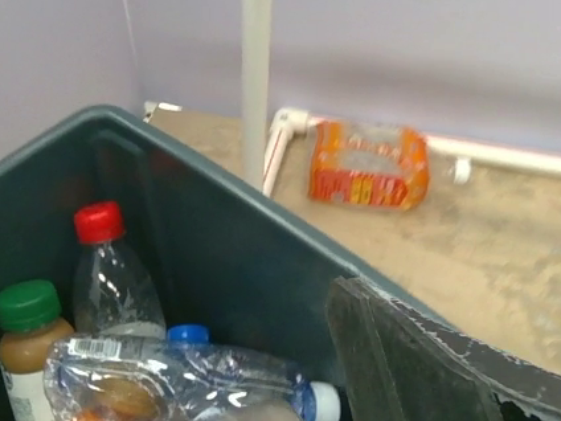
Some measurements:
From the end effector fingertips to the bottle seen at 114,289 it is 25 cm.
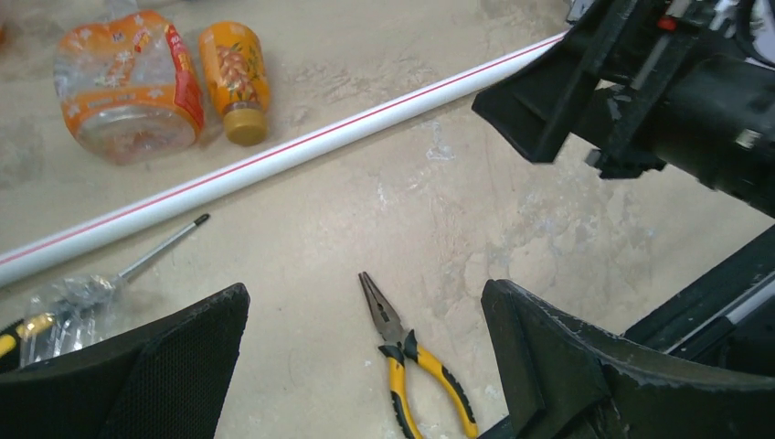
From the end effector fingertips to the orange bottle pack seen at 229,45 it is 34 cm.
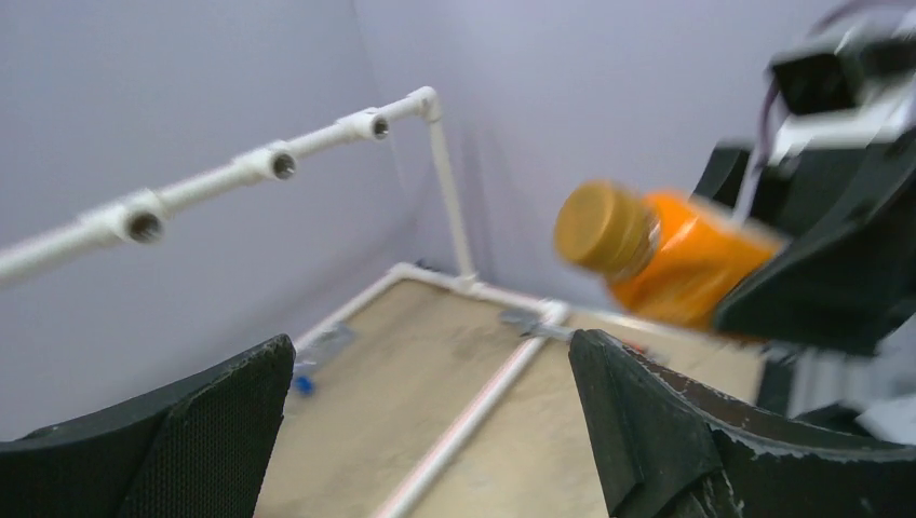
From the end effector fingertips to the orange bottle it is 11 cm.
